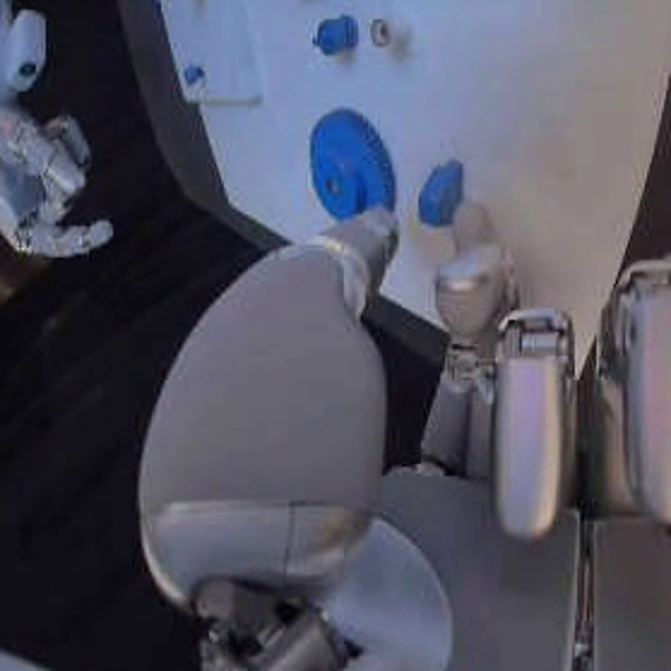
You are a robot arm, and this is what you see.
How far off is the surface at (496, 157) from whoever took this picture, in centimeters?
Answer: 12.3
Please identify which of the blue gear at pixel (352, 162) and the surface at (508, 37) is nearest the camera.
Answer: surface at (508, 37)
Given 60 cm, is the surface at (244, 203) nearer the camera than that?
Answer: Yes
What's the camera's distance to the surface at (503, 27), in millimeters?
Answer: 87
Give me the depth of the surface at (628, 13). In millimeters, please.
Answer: 53
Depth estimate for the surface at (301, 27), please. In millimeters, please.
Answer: 157
